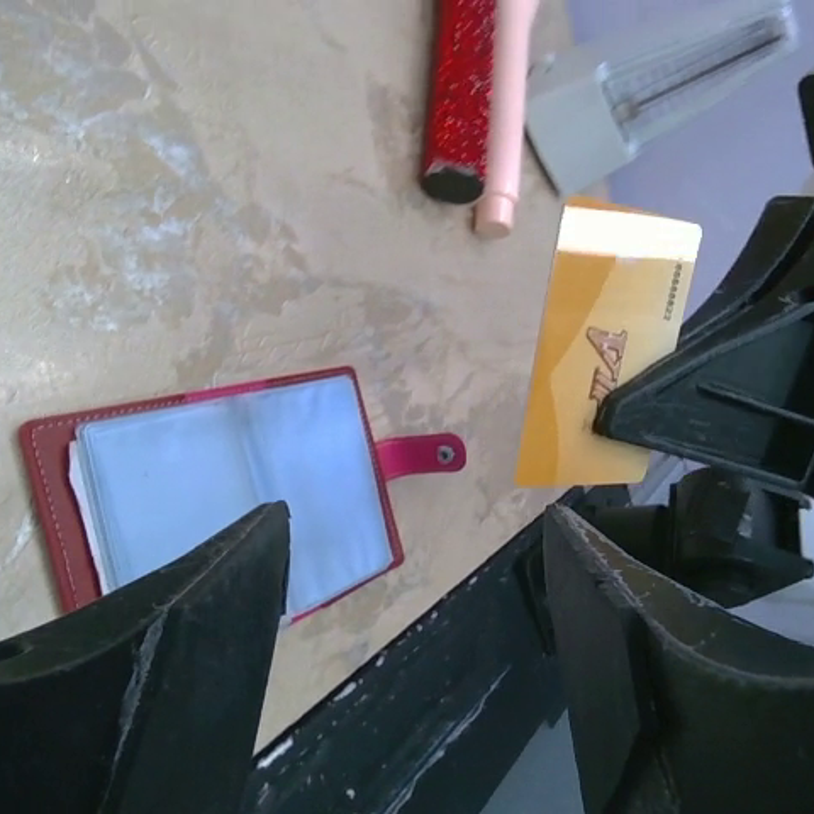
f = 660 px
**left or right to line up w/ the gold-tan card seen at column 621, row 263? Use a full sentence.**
With the gripper as reference, the gold-tan card seen at column 621, row 263 sits to the right.

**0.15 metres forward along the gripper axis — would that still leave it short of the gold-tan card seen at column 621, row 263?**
No

